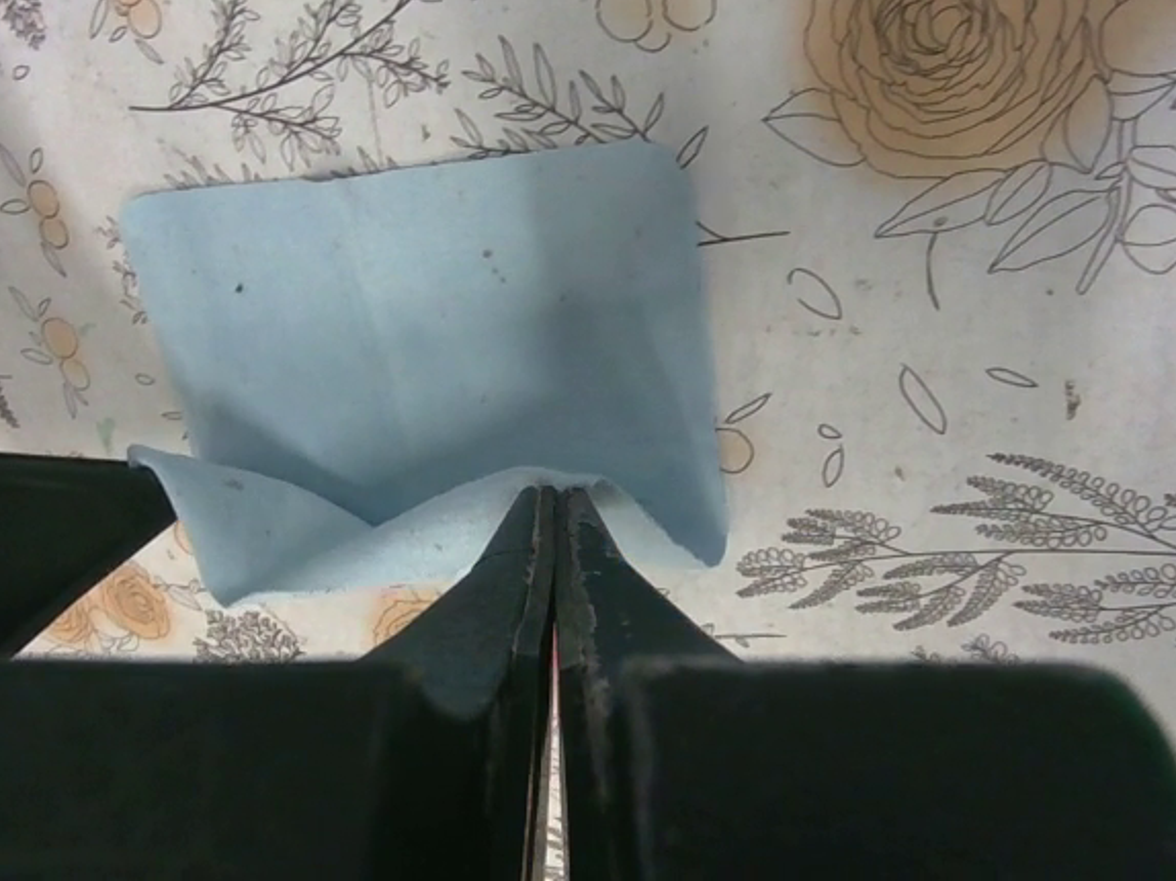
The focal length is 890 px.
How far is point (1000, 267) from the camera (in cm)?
13.2
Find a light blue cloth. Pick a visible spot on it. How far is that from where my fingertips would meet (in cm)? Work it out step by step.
Where the fingertips would meet: pixel (557, 508), depth: about 14.9 cm
Light blue cloth: pixel (429, 322), depth: about 17.7 cm
Forward = object depth - fingertip depth = 17.7 - 14.9 = 2.8 cm
Right of the fingertips: about -2.6 cm
Down from the fingertips: about -3.4 cm
Straight-line distance = sqrt(forward^2 + right^2 + down^2) = sqrt(2.8^2 + (-2.6)^2 + (-3.4)^2) = 5.1 cm
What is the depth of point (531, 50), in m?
0.15
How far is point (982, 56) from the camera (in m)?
0.12
